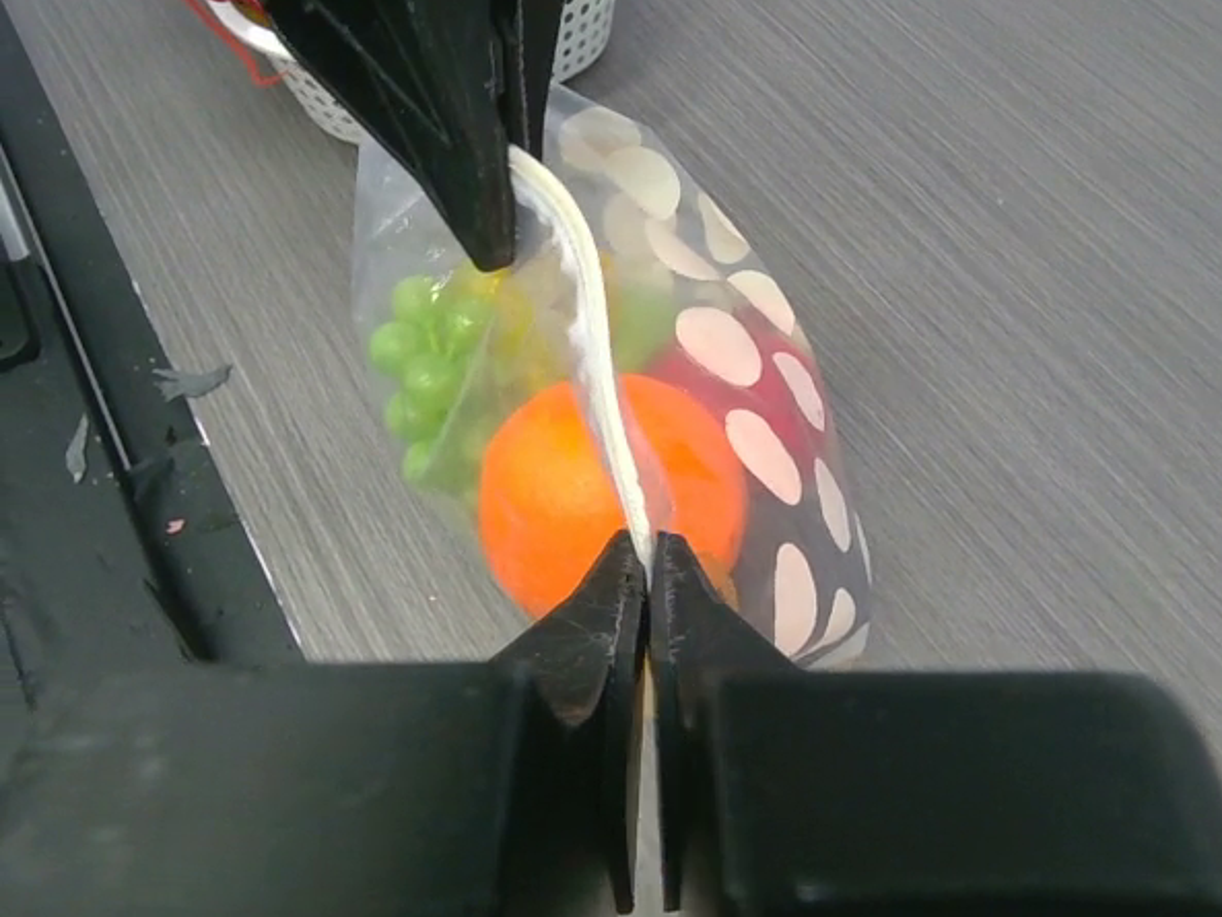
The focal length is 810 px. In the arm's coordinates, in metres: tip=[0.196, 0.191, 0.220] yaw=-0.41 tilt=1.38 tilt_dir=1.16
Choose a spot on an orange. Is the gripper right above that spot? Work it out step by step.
Orange: pixel (547, 501)
Going straight down, the gripper lands at: (645, 740)
Offset right in the picture ~ -0.026 m
Offset up in the picture ~ 0.033 m
Picture right, in the arm's axes = (cos(yaw), sin(yaw)) = (cos(-0.41), sin(-0.41)) = (0.917, -0.399)
Picture up, in the arm's axes = (-sin(yaw), cos(yaw)) = (0.399, 0.917)
Move = offset right * picture right + offset up * picture up = -0.026 * (0.917, -0.399) + 0.033 * (0.399, 0.917) = (-0.011, 0.041) m
New position = tip + move = (0.196, 0.191) + (-0.011, 0.041) = (0.185, 0.232) m
Length of the move = sqrt((-0.011)**2 + 0.041**2) = 0.042 m
Lined up (within 0.02 m)? 0.042 >= 0.02, so no
